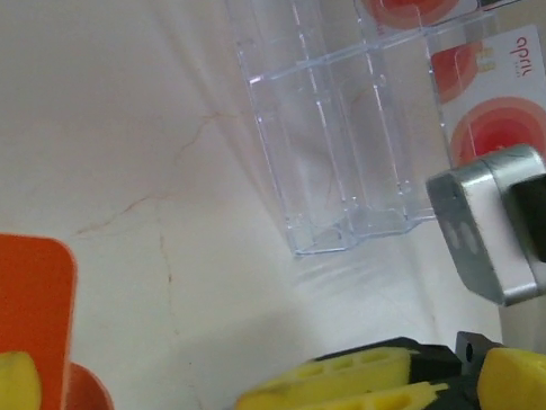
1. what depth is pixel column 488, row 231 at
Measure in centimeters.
12 cm.
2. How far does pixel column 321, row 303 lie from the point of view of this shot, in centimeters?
26 cm.
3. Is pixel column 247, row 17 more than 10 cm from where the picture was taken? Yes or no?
Yes.
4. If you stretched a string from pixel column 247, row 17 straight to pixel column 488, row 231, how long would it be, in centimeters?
17 cm.
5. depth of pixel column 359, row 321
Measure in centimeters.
29 cm.
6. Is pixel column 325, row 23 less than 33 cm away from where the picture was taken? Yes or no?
Yes.
